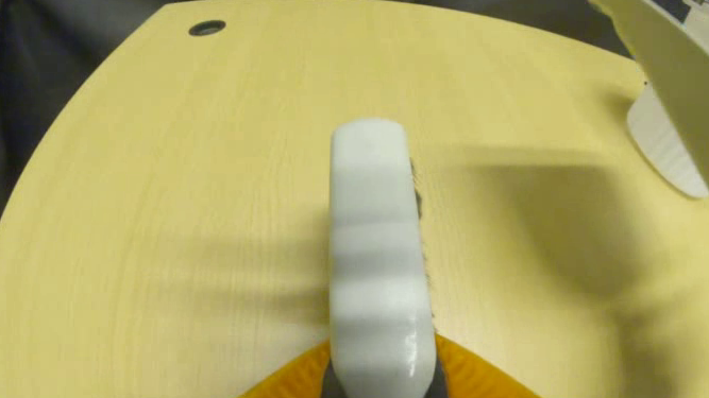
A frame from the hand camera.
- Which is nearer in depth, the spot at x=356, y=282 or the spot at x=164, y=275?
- The spot at x=356, y=282
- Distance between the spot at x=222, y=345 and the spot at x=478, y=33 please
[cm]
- About 56.6 centimetres
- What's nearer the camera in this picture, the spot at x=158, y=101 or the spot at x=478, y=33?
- The spot at x=158, y=101
